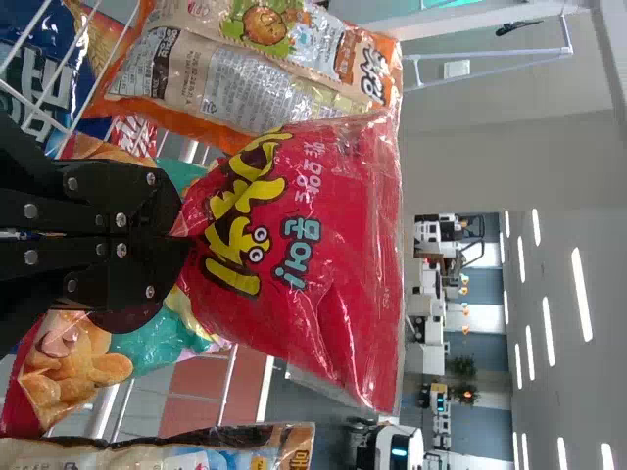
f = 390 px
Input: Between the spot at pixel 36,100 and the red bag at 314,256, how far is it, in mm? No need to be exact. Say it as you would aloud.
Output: two hundred seventy-two millimetres
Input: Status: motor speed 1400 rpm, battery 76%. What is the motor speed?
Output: 1400 rpm
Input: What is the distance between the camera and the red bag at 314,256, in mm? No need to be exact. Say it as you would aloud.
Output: one hundred twenty-nine millimetres
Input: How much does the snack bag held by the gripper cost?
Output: I can't tell its price from the photo.
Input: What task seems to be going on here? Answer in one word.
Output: Grasping
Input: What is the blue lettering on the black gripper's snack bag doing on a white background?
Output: The lettering is on a red background, not a white one.
